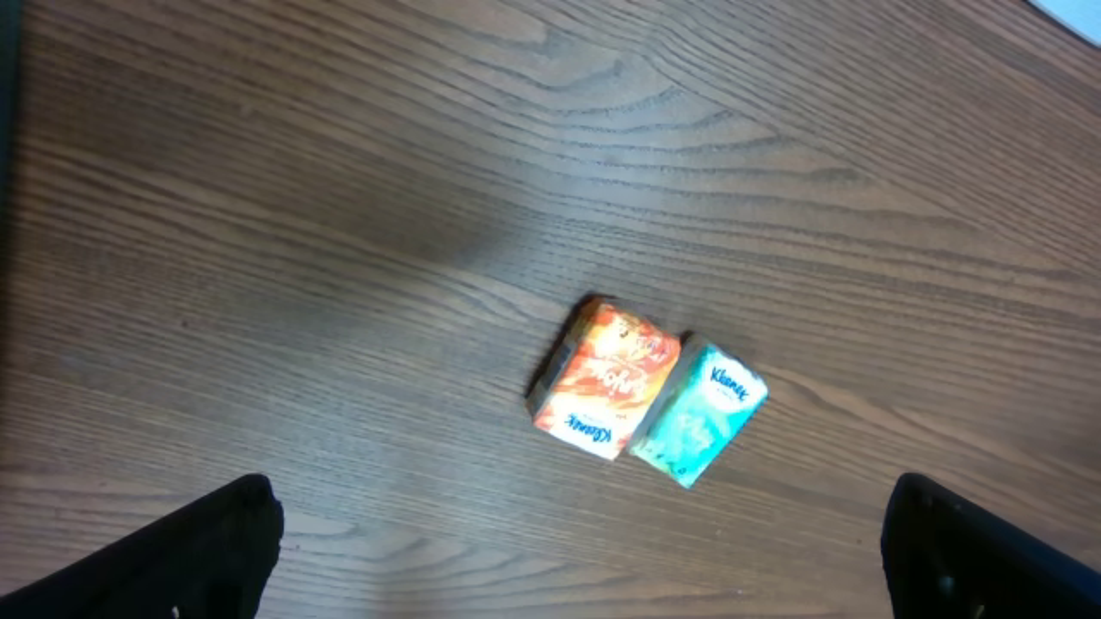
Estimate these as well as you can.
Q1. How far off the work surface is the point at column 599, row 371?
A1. 1.1 inches

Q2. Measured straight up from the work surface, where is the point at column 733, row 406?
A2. 1.2 inches

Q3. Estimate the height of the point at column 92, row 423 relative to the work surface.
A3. 0.0 inches

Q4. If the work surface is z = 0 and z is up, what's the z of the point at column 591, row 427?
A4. 1.1 inches

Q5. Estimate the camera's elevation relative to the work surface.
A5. 11.0 inches

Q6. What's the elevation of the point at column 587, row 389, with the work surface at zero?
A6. 1.1 inches

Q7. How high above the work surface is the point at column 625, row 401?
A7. 1.1 inches

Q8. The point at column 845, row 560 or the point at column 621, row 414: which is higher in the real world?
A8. the point at column 621, row 414

